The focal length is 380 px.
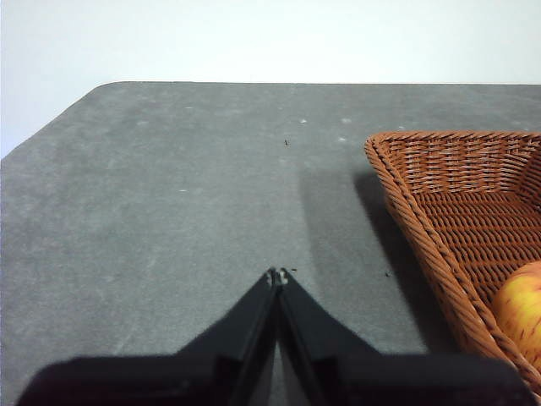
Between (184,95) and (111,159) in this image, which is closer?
(111,159)

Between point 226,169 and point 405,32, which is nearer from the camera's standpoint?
point 226,169

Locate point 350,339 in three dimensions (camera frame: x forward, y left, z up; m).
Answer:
(0.084, -0.016, -0.030)

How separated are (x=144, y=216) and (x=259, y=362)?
294mm

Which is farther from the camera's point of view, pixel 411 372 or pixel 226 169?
pixel 226 169

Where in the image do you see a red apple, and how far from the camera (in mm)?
[523,309], 190 mm

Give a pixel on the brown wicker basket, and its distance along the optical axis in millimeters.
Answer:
[439,204], 370 millimeters

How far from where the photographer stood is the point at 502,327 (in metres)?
0.20

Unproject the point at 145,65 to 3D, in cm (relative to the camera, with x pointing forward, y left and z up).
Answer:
(71.3, 24.2, 25.5)

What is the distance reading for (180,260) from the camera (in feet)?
1.02

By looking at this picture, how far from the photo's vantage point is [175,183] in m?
0.41

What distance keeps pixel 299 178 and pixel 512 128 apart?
0.35 m

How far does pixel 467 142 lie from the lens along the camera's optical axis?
38.2 cm

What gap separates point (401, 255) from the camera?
32.0 centimetres

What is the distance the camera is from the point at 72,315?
0.860ft

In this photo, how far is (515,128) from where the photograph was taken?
0.56 m

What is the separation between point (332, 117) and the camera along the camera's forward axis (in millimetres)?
585

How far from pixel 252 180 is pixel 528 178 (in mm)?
278

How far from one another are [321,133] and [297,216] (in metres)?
0.21
